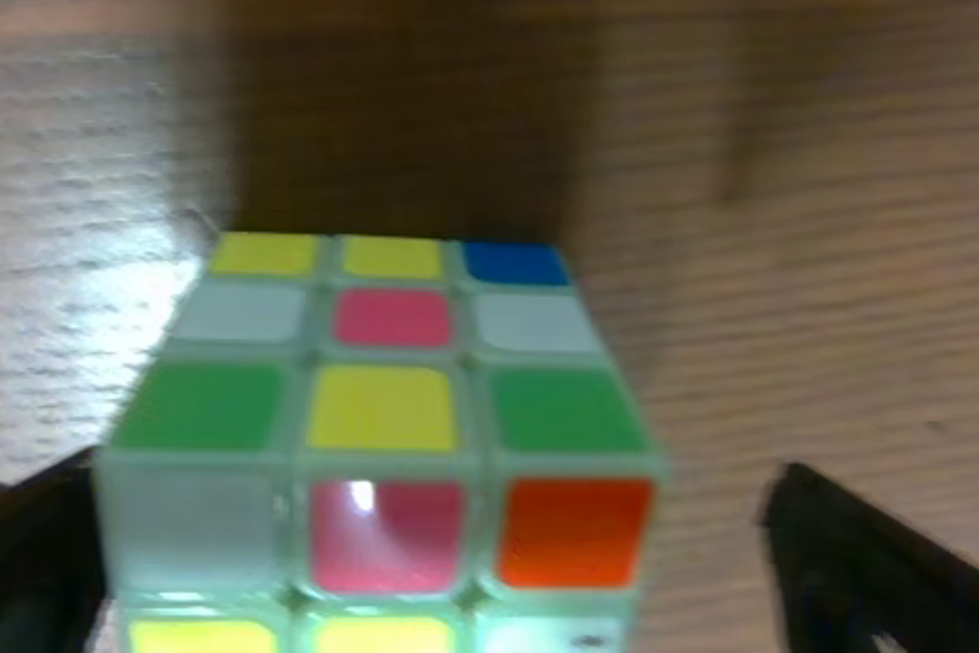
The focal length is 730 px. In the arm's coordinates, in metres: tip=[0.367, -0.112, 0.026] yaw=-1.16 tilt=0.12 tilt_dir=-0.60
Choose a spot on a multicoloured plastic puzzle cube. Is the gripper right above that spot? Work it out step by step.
Multicoloured plastic puzzle cube: pixel (382, 466)
Where the gripper would land: (440, 514)
Gap right in the picture ≈ -0.007 m
Gap up in the picture ≈ 0.022 m
Picture right, in the arm's axes = (cos(yaw), sin(yaw)) = (cos(-1.16), sin(-1.16)) = (0.399, -0.917)
Picture up, in the arm's axes = (-sin(yaw), cos(yaw)) = (0.917, 0.399)
Move = gap right × picture right + gap up × picture up = -0.007 × (0.399, -0.917) + 0.022 × (0.917, 0.399) = (0.017, 0.015) m
Goal = tip + move = (0.367, -0.112) + (0.017, 0.015) = (0.384, -0.097) m
Distance to move = √(0.017² + 0.015²) = 0.023 m
Lined up (within 0.02 m)? 0.023 ≥ 0.02, so no
